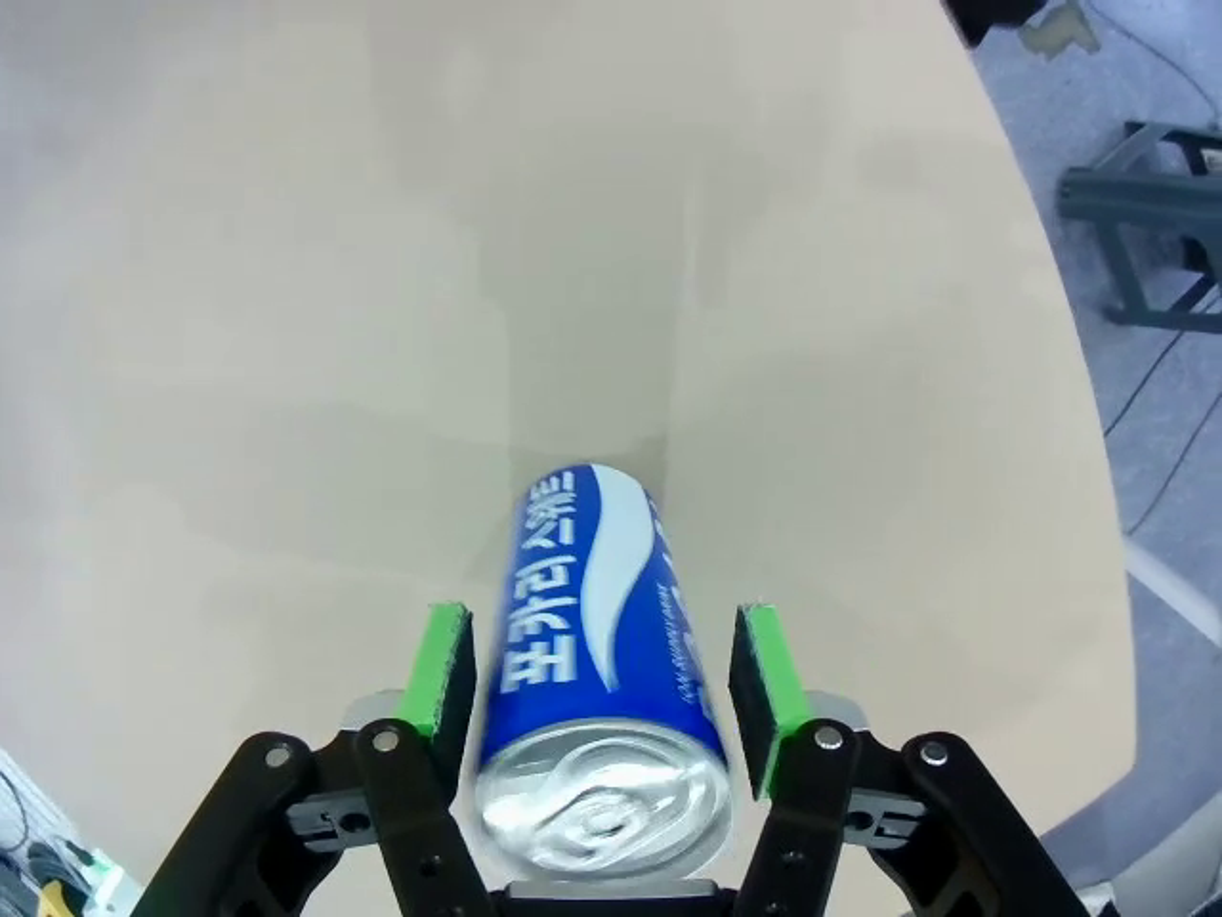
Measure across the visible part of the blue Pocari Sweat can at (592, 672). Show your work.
Real size ≈ 4.2 cm
Edge pixels: (491, 672), (699, 672)
Size in pixels = 699 - 491 = 208 px
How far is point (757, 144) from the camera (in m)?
0.196
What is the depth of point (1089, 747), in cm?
30.5
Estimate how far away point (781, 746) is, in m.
0.101
